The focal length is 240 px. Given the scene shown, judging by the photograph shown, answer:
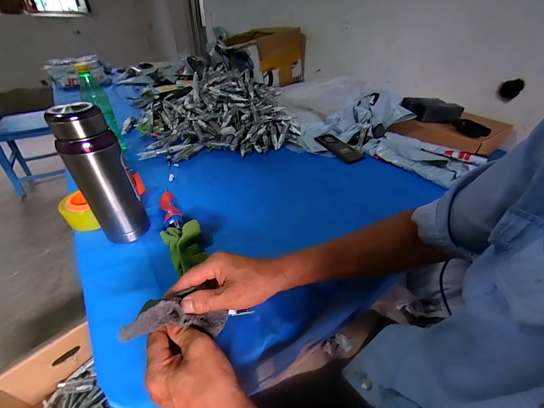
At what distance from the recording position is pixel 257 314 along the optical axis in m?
0.33

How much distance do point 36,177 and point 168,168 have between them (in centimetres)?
167.7

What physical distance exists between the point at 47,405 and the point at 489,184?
3.971 ft

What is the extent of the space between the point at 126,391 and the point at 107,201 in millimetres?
277

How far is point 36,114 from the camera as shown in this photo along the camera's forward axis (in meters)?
1.59

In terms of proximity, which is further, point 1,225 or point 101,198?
point 1,225

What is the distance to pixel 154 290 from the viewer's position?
1.215ft

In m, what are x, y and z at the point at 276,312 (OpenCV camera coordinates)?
(0.007, 0.155, 0.344)

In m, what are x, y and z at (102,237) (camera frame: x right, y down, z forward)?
(-0.328, 0.065, 0.465)

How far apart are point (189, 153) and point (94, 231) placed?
0.34 meters

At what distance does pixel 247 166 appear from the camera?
2.346ft

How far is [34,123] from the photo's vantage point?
1567 mm

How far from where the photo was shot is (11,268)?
1109 mm

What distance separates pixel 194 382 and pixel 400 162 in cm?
70.6

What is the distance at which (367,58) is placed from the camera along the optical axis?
119.6cm

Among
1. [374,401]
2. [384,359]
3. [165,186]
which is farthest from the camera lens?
[165,186]

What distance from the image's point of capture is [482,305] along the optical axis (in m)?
0.26

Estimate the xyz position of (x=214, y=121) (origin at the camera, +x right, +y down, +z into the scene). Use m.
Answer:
(-0.192, -0.273, 0.798)

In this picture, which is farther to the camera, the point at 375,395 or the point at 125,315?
the point at 125,315

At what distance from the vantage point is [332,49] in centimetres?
113.2

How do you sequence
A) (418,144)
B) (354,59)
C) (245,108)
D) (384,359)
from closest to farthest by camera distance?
(384,359)
(418,144)
(245,108)
(354,59)

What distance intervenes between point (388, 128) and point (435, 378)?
2.292 feet

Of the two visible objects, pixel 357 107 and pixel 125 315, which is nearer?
pixel 125 315
